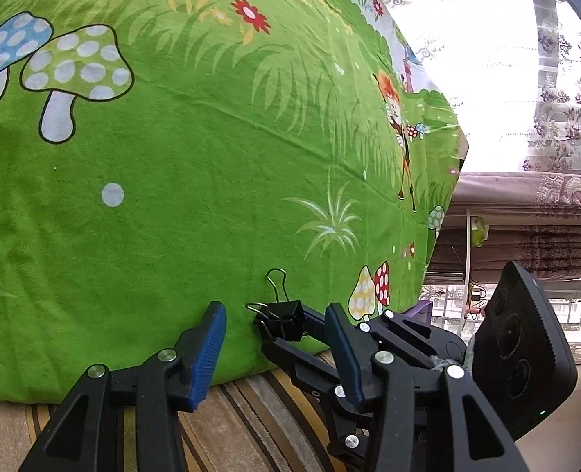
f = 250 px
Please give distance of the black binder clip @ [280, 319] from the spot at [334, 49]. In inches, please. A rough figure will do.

About 11 inches apart.

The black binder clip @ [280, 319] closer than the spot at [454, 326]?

Yes.

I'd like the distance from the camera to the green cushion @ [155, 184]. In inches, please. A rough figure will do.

Somewhere near 4 inches.

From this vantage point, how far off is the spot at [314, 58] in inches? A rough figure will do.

8 inches, roughly.

